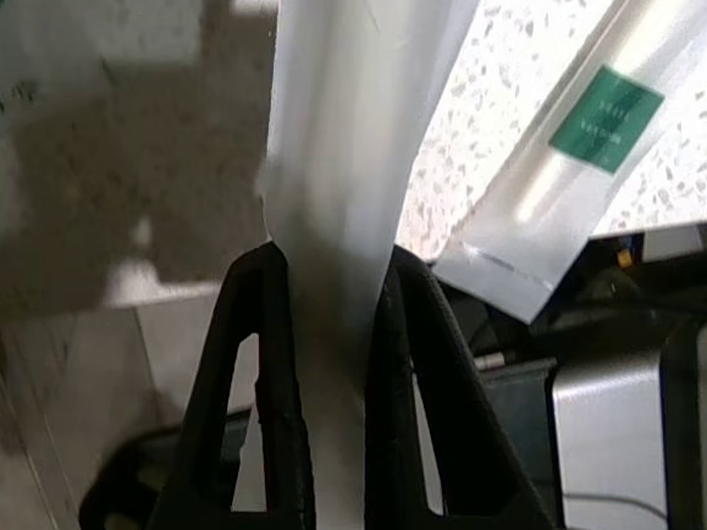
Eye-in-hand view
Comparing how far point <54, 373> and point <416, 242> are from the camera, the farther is point <54, 373>.
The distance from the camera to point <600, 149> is 0.269 m.
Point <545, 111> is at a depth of 0.270 m.
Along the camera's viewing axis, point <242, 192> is 0.265 m out.
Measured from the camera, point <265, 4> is 0.236 m away.
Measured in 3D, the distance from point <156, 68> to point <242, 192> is 0.049 m.
